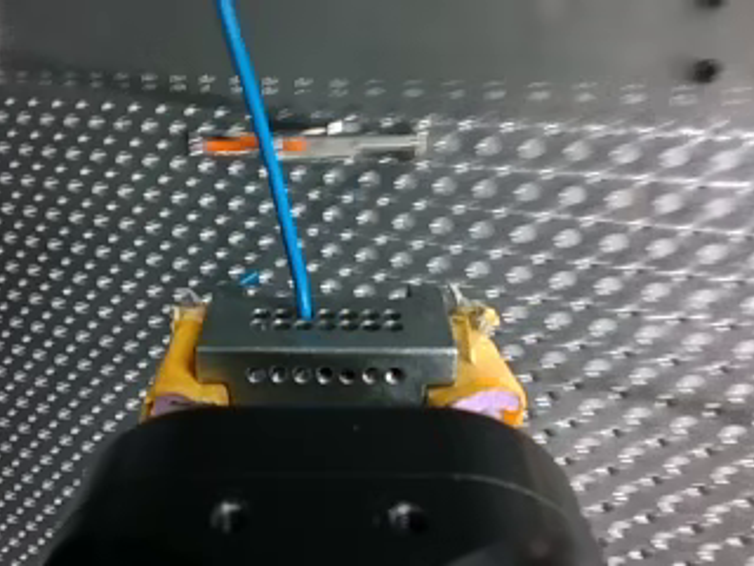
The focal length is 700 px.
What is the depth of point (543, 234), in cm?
34.0
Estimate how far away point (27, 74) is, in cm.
45.1
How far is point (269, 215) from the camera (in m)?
0.400
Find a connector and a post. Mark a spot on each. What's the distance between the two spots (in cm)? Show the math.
Connector: pixel (326, 343), depth ≈ 12.0 cm
Post: pixel (368, 145), depth ≈ 36.6 cm
Difference across the image ≈ 8.8 cm
Depth difference = 36.6 − 12.0 = 24.6 cm
Distance = √(difference across the image² + depth difference²) = √(8.8² + 24.6²) = 26.1 cm
